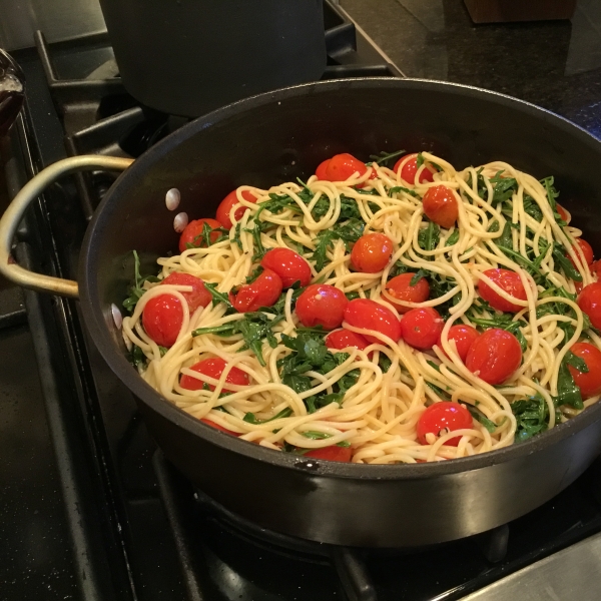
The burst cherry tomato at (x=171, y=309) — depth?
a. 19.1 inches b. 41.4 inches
a
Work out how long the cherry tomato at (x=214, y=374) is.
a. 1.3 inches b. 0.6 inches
a
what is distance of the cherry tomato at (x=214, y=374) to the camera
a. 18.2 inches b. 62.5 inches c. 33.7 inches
a
